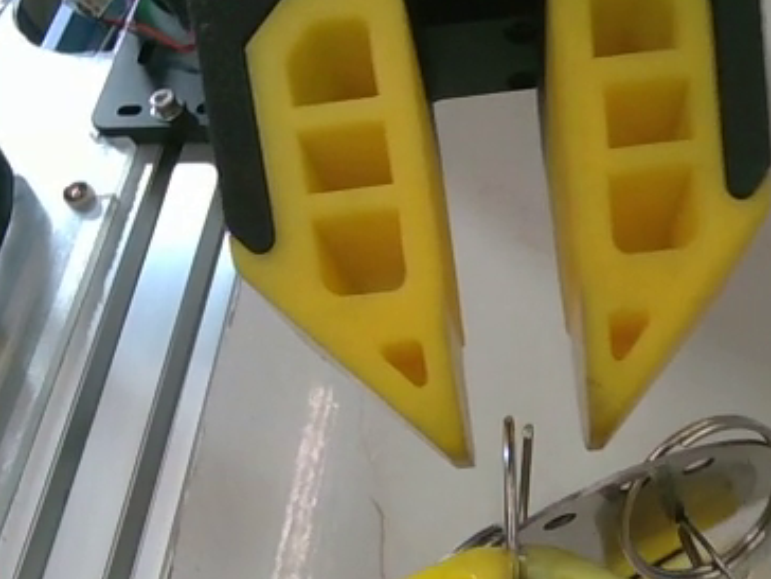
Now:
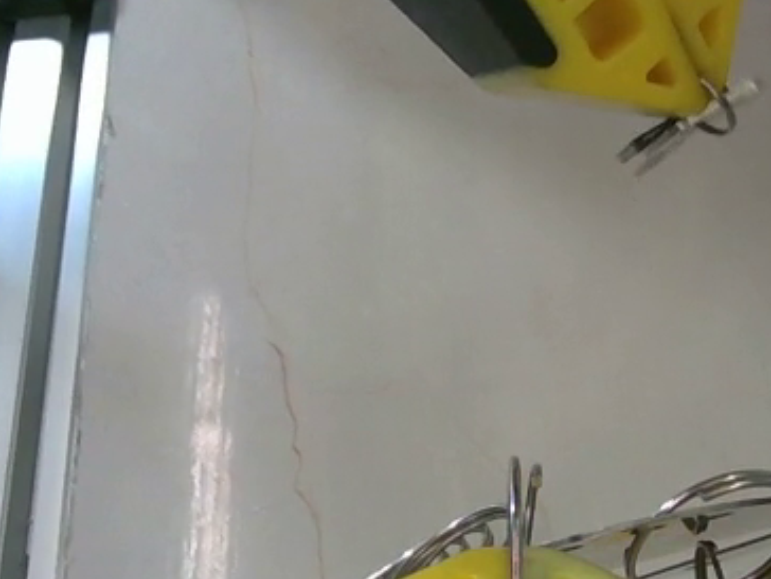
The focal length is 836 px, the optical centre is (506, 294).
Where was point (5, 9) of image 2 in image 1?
[174, 134]
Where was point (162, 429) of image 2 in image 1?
[252, 577]
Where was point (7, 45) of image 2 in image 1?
[170, 167]
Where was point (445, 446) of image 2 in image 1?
out of view
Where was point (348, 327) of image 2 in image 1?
[455, 493]
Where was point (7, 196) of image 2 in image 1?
[145, 312]
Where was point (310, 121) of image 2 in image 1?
hidden
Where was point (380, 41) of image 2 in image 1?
[522, 193]
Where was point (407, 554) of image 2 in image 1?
out of view
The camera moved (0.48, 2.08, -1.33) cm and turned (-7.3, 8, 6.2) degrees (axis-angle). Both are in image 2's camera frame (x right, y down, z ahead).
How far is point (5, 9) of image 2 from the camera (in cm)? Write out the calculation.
Same point in image 1: (174, 134)
Lens distortion: small
With the camera's turn undone = (174, 134) rotated by (7.3, -8, -6.2) degrees = (-7, 52)
Disparity in y = 52 - 9 = 43 px
Pixels from centre = 52 - 294 = -242 px
Depth = (focal length × move down - pixels from centre × move ahead) / disparity = (836 × 2.08 - (-242) × (-1.33)) / 43 = (1738.88 - 321.86) / 43 = 1417.02 / 43 = 33.0 cm
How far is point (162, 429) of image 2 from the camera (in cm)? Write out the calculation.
Same point in image 1: (252, 577)
Lens distortion: small
With the camera's turn undone = (252, 577) rotated by (7.3, -8, -6.2) degrees = (158, 506)
Disparity in y = 506 - 429 = 77 px
Pixels from centre = 506 - 294 = 212 px
Depth = (focal length × move down - pixels from centre × move ahead) / disparity = (836 × 2.08 - 212 × (-1.33)) / 77 = (1738.88 - (-281.96)) / 77 = 2020.84 / 77 = 26.2 cm
